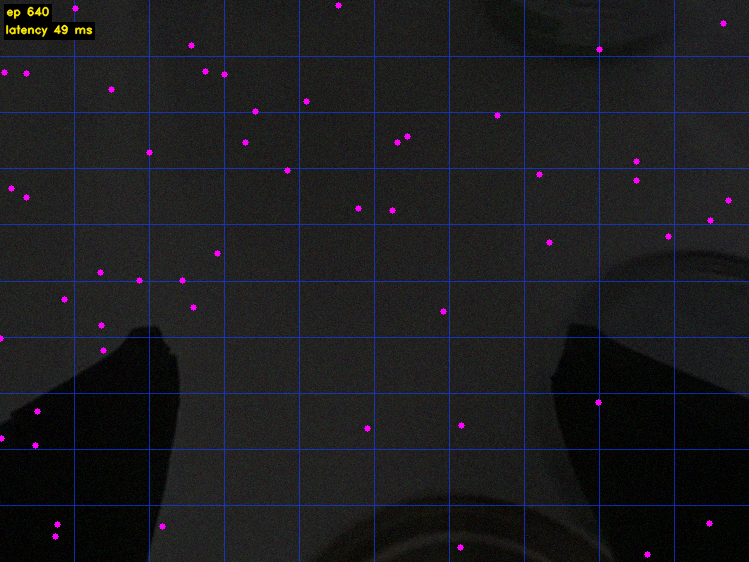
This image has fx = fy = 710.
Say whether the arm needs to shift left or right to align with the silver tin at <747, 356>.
The silver tin at <747, 356>? right.
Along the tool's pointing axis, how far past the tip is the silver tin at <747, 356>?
6.6 cm or so.
